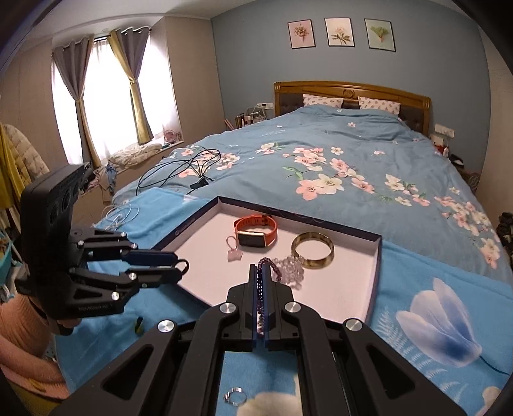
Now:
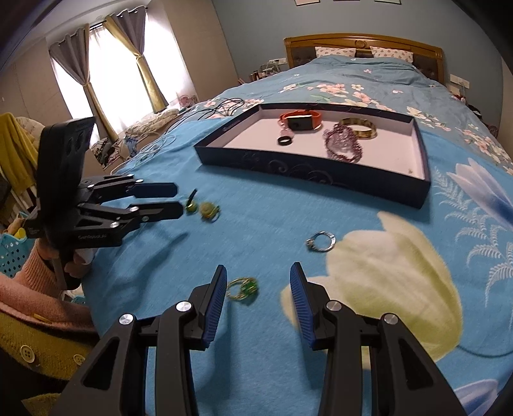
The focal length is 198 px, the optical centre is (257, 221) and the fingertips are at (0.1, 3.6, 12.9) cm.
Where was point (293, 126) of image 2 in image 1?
[245, 242]
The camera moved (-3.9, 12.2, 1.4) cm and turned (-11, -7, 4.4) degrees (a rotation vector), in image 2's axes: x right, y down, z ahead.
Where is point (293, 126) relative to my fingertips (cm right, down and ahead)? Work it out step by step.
In image 1: (245, 242)
Lens distortion: too large to triangulate
Estimated depth: about 27.8 cm
Right of the camera: about 5.7 cm
Down from the camera: about -14.8 cm
Offset = (right, down, depth) - fingertips = (5.7, -14.8, 27.8) - (0.1, 3.6, 12.9) = (5.6, -18.4, 14.9) cm
Would the fingertips close on that exact spot? no
